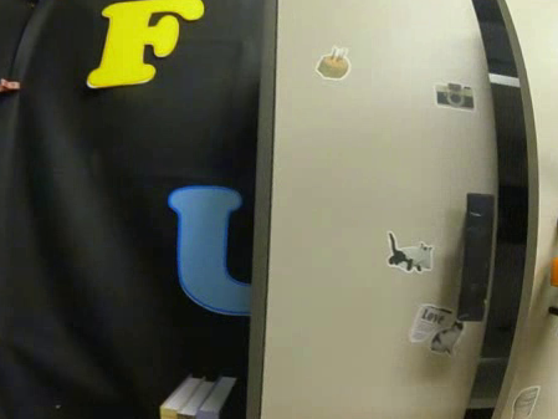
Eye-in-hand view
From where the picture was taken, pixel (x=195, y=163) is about 0.862 m away.
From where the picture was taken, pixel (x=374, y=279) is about 0.422 m away.
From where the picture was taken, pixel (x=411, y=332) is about 0.411 m away.
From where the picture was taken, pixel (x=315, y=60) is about 0.449 m away.
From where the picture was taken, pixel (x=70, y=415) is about 0.839 m away.
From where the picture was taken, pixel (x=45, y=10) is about 0.860 m away.
